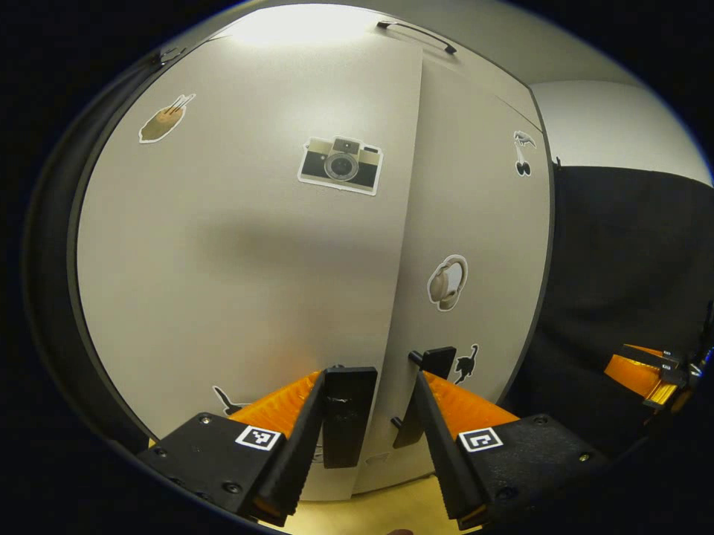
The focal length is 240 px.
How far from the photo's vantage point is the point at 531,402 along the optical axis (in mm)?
604

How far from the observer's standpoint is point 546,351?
0.631 metres

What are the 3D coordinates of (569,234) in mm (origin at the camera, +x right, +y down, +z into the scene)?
(1006, -188, 789)

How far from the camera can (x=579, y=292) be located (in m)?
0.656

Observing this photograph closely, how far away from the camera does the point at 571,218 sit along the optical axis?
0.787 m

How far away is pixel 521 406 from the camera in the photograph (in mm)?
631

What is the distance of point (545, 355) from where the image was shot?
628 mm

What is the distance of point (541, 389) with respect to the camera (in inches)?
23.21

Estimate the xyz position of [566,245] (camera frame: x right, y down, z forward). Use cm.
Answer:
(97.5, -12.4, 79.2)

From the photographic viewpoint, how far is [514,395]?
0.685 m

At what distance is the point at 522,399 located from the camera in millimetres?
642
